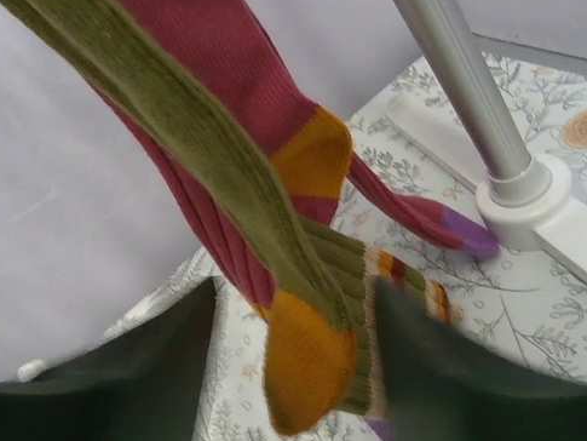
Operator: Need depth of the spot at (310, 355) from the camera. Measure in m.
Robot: 0.119
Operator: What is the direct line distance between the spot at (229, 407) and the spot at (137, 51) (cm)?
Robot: 30.9
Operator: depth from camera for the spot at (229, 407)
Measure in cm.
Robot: 34.9
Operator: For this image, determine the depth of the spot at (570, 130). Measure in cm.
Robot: 32.4
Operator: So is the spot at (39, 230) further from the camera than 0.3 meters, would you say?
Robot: yes
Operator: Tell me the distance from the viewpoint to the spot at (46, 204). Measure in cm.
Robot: 49.8
